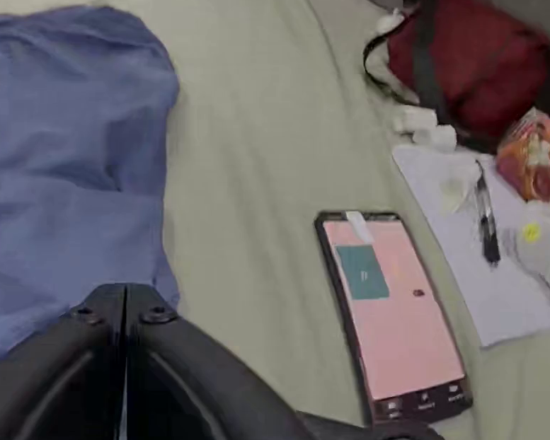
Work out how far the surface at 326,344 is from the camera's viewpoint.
approximately 24.4 cm
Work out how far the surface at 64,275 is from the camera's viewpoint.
approximately 21.8 cm
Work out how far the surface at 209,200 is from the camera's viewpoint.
approximately 29.7 cm
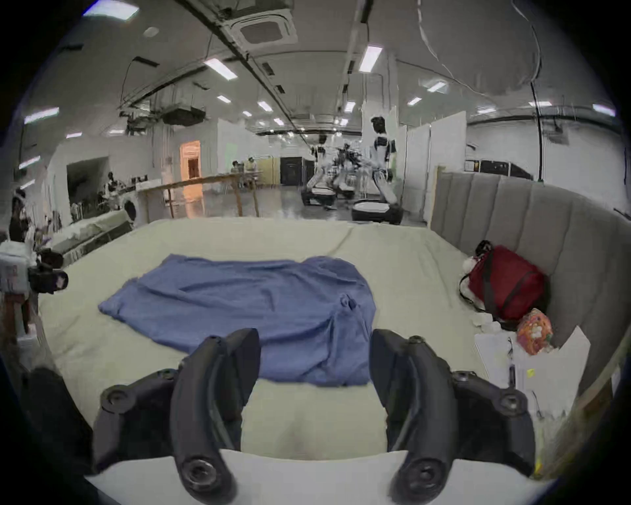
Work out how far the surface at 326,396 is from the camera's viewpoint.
approximately 20.3 cm
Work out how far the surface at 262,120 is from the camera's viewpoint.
approximately 656.6 cm
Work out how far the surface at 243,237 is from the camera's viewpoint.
approximately 76.2 cm
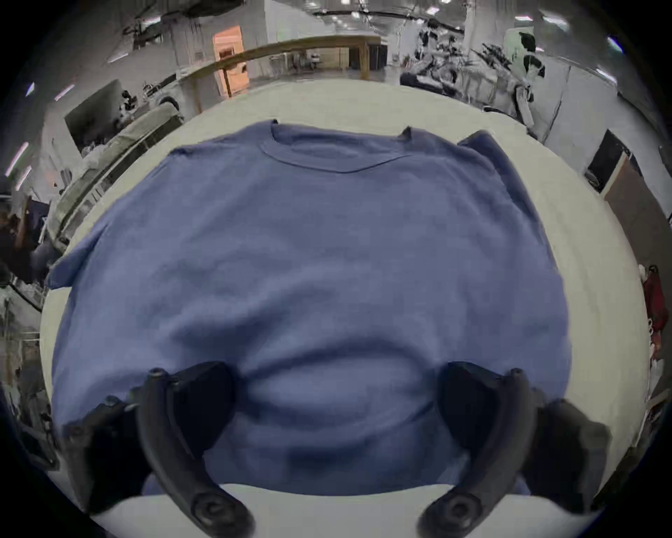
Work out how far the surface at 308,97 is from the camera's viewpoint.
approximately 33.7 cm
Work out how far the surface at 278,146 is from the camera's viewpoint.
approximately 19.2 cm
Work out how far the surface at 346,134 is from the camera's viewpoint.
approximately 19.4 cm
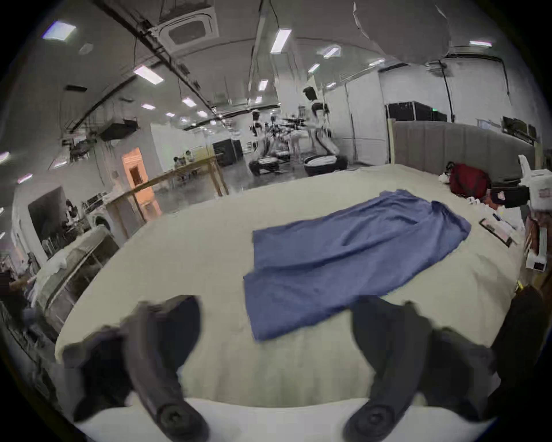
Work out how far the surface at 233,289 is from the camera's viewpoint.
approximately 32.8 cm
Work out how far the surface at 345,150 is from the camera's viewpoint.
approximately 342.5 cm
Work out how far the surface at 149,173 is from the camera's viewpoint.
approximately 529.1 cm
